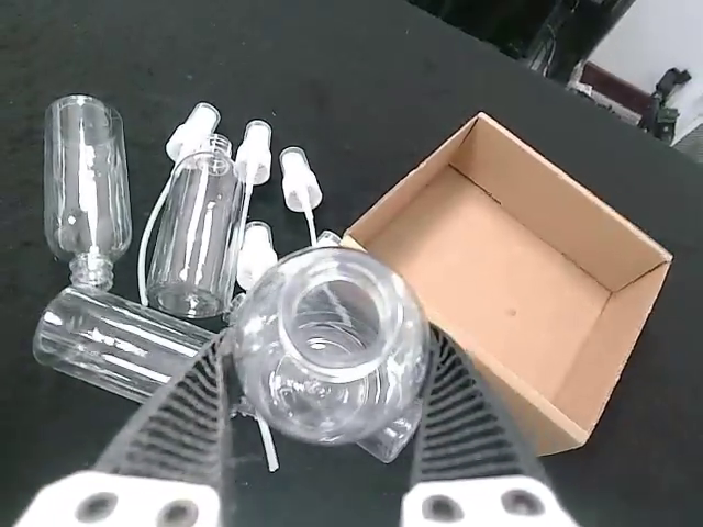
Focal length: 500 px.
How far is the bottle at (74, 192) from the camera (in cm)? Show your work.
Actual span ≈ 4.3 cm
Opposite edges: (44, 192), (127, 192)
Span in pixels = 127 − 44 = 83 px
Distance from the camera = focal length × actual span ÷ span in pixels = 500 × 4.3 ÷ 83 = 25.9 cm
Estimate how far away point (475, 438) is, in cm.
9.2
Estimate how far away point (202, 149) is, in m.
0.295
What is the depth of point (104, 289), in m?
0.246
